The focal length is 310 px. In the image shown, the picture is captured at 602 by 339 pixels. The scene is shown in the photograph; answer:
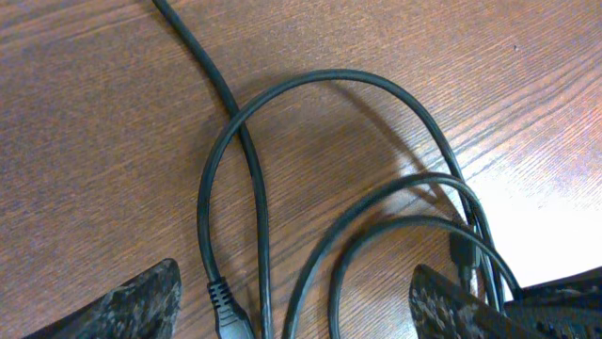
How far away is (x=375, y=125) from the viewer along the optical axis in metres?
0.188

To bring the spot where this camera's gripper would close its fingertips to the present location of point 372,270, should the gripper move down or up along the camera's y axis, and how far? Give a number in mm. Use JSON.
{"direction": "down", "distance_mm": 24}

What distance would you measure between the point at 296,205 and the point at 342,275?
0.152 feet

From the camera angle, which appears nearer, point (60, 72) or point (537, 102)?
point (60, 72)

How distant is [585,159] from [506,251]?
0.119 metres

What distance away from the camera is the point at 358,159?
0.596 feet

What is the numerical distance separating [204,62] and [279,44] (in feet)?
0.145

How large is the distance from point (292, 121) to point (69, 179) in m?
0.109

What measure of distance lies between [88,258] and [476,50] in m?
0.271

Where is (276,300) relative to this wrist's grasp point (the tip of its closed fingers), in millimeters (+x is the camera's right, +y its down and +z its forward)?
(-12, 34, 62)

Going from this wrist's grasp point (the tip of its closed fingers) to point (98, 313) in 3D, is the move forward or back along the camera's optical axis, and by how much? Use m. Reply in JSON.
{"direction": "back", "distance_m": 0.035}

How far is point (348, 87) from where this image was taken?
7.27 inches

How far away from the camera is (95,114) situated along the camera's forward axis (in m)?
0.141

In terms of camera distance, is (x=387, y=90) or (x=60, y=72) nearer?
(x=60, y=72)

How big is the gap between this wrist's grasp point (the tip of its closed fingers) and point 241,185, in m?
0.074

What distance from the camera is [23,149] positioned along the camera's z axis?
0.428 ft

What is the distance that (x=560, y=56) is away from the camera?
0.829 feet

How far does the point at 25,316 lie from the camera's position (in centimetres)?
12.5

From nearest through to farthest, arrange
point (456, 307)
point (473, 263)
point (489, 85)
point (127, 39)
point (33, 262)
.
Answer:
1. point (456, 307)
2. point (33, 262)
3. point (127, 39)
4. point (473, 263)
5. point (489, 85)

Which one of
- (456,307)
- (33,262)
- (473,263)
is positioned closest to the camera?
(456,307)

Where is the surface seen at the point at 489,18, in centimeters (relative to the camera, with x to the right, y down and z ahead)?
(14.4, -11.6, 23.1)

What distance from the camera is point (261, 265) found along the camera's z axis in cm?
15.4

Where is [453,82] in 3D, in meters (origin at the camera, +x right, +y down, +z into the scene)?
(0.106, -0.061, 0.212)

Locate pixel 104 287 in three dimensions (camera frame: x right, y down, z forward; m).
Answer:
(-0.087, 0.052, 0.134)

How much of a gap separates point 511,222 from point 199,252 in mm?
210

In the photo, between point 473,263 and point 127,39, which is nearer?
point 127,39

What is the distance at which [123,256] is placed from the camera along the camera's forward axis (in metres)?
0.138
